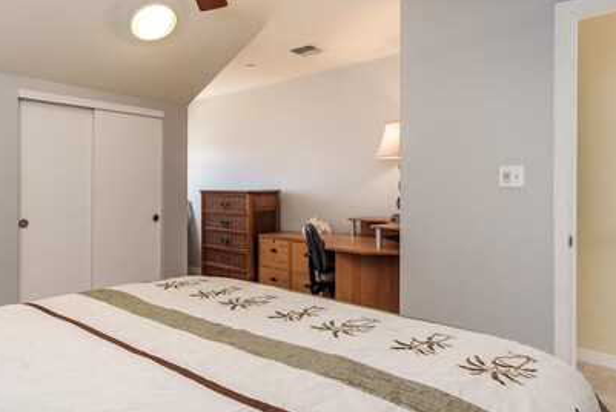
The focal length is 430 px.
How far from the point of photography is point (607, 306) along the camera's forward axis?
3.10m

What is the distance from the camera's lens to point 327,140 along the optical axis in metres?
4.54

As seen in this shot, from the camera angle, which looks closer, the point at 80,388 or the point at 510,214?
the point at 80,388

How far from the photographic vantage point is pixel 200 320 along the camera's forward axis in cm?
141

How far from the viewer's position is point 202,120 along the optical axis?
571 centimetres

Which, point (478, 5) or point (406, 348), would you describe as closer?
point (406, 348)

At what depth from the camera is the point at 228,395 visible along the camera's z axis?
92 centimetres

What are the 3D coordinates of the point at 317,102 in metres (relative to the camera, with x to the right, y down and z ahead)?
(0.06, -1.11, 4.60)

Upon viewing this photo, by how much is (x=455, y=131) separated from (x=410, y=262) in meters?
0.83

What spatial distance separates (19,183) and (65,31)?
1.07 metres

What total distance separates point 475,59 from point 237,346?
216cm

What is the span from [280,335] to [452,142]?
1.81 metres

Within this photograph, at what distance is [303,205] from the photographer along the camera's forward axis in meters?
4.73

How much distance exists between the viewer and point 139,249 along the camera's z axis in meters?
3.41

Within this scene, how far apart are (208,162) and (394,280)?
3.34 meters

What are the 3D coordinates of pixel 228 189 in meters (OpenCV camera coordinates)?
(-1.01, -0.20, 5.14)

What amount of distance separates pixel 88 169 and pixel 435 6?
263 centimetres

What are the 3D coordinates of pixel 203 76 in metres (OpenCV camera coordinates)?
(-0.88, -1.08, 3.42)

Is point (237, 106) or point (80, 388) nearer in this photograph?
point (80, 388)

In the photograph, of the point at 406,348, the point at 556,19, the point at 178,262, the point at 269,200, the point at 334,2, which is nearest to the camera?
the point at 406,348

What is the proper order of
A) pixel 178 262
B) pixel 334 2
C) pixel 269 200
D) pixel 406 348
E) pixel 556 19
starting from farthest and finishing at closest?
pixel 269 200, pixel 178 262, pixel 334 2, pixel 556 19, pixel 406 348

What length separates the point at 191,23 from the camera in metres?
2.81

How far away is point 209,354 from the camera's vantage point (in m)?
1.14
